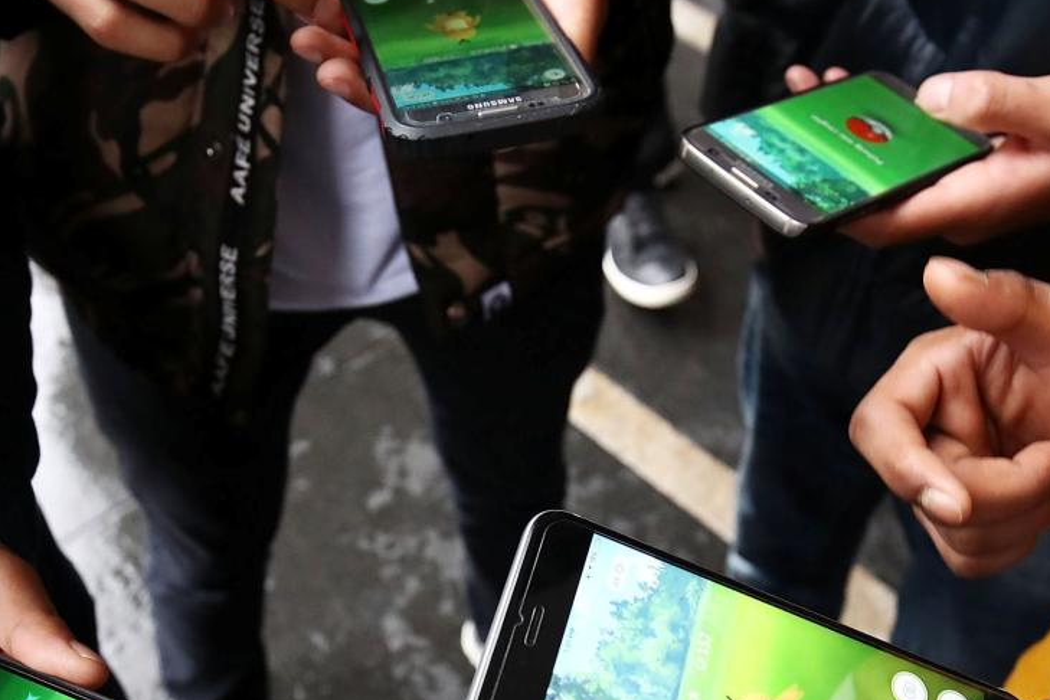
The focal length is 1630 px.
How much further away from here is the dark trousers seen at [251, 470] than the surface at [995, 347]? Measure in inches. Tell me briefly.
My estimate is 14.0 in.
camera to the surface at [566, 660] distance pls
Measure in inches. Tell me briefly.
About 32.9 in from the camera.
What's the camera depth reading for the surface at [745, 19]? Measure in inches. Tell me briefly.
About 50.9 in from the camera.
What depth would a depth sensor at the camera report for the surface at [607, 615]? Measure in inches. Tell me briefly.
It's about 33.8 in away.
If you stretched a string from the dark trousers seen at [251, 470] straight to the surface at [607, 615], how long would it be? Measure in inches. Tell me briefly.
It's about 21.2 in.
Now find how far the surface at [566, 660] is from the surface at [995, 347]. Measure in inches. Tell me briefly.
13.5 in or so.
